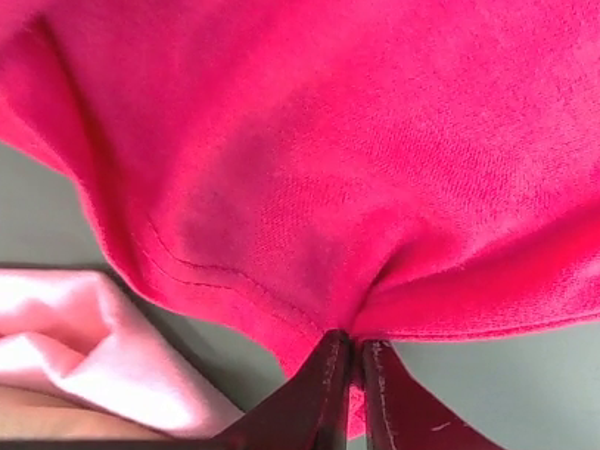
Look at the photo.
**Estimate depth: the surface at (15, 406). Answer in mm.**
178 mm

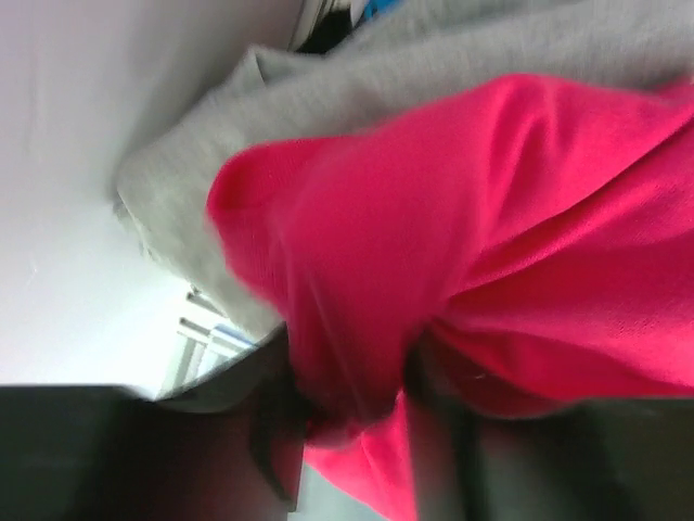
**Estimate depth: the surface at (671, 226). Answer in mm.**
108 mm

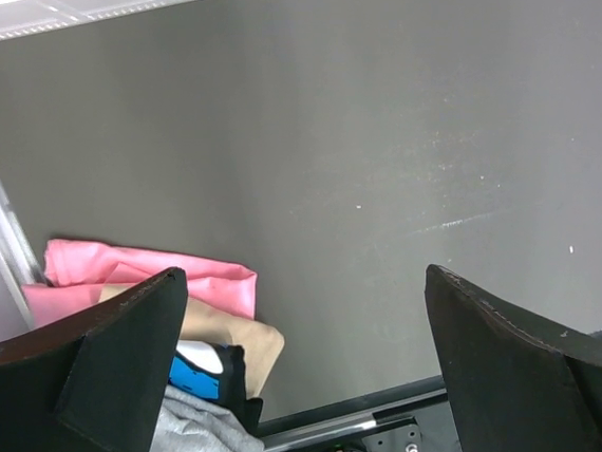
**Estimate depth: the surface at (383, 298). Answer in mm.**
448 mm

